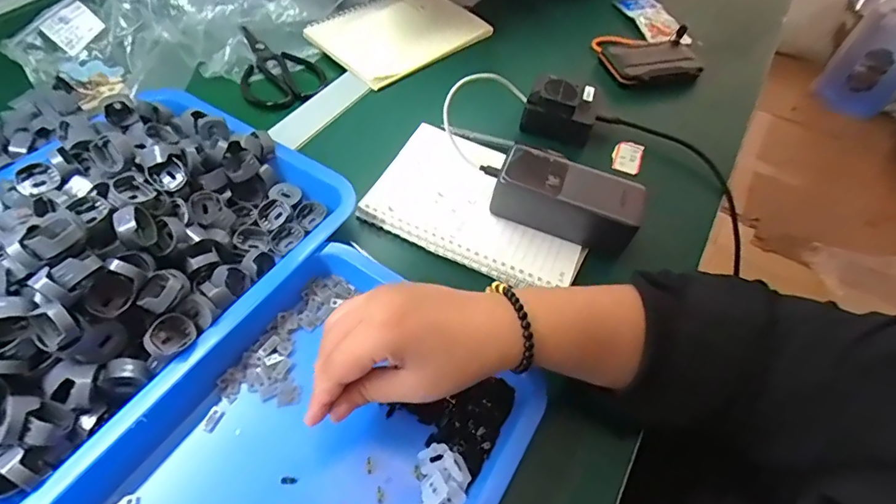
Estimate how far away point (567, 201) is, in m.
0.433
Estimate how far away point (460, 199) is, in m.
0.459
